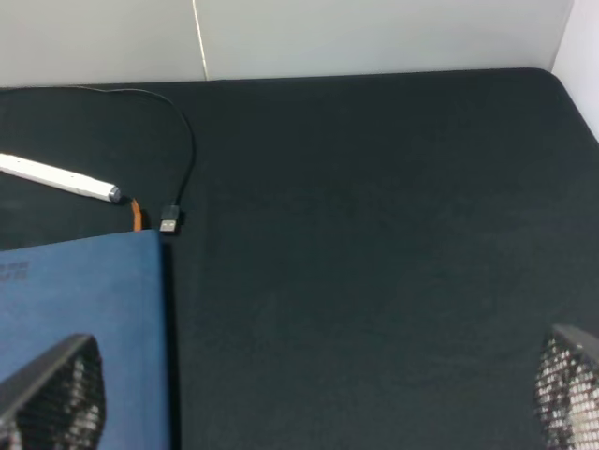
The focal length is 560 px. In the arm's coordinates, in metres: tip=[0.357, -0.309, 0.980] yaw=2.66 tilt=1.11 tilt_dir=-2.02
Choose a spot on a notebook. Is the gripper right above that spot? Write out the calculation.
Notebook: at (75, 309)
Spot straight below the gripper: below the picture
Offset right in the picture: about -0.170 m
Offset up in the picture: about 0.161 m
Picture right, in the arm's axes = (cos(yaw), sin(yaw)) = (cos(2.66), sin(2.66)) = (-0.886, 0.463)
Picture up, in the arm's axes = (-sin(yaw), cos(yaw)) = (-0.463, -0.886)
Move = offset right * picture right + offset up * picture up = -0.170 * (-0.886, 0.463) + 0.161 * (-0.463, -0.886) = (0.076, -0.221) m
Goal = tip + move = (0.357, -0.309) + (0.076, -0.221) = (0.433, -0.530) m
Length of the move = sqrt(0.076^2 + (-0.221)^2) = 0.234 m
Lined up (within 0.02 m)? 0.234 >= 0.02, so no
